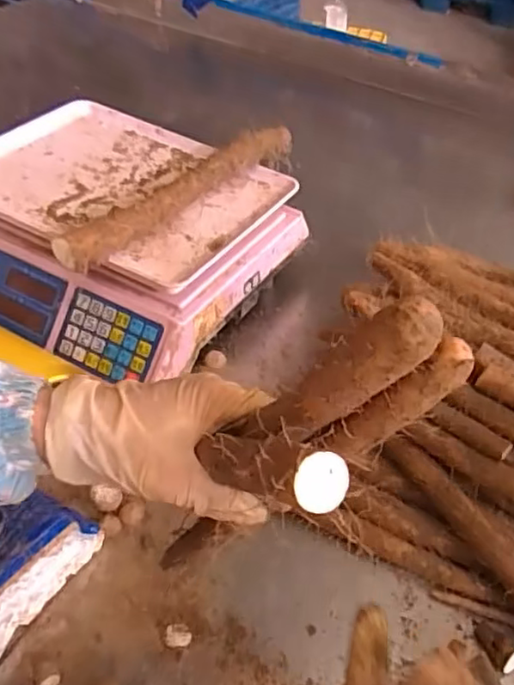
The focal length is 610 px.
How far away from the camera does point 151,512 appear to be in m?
0.572

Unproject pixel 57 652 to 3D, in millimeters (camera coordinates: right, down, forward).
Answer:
(-150, 242, 488)

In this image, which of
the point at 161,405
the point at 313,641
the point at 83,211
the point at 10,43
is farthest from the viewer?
the point at 10,43

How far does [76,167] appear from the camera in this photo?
0.761m

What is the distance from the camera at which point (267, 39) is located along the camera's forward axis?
52.48 inches

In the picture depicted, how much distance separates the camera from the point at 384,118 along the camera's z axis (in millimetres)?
1287

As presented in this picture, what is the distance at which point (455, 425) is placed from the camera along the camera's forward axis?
514mm

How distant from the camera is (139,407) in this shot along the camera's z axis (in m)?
0.333

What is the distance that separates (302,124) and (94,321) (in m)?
0.934

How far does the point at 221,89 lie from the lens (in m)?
1.485

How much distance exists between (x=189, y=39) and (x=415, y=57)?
0.543 m

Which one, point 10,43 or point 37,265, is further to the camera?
point 10,43

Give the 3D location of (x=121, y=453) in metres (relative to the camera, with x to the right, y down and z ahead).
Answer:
(-0.066, 0.057, 0.321)

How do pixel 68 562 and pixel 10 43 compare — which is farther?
pixel 10 43

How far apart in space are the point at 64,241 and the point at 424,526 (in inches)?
16.23

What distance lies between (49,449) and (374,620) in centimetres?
18.4

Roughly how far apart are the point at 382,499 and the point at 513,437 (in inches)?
5.11

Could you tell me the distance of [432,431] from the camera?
1.727 ft

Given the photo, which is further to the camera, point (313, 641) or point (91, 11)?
point (91, 11)

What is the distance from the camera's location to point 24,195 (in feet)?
2.367

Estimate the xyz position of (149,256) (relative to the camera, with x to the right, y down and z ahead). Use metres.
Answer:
(-0.103, -0.085, 0.649)

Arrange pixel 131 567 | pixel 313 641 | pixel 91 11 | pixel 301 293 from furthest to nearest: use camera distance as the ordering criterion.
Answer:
pixel 91 11, pixel 301 293, pixel 131 567, pixel 313 641
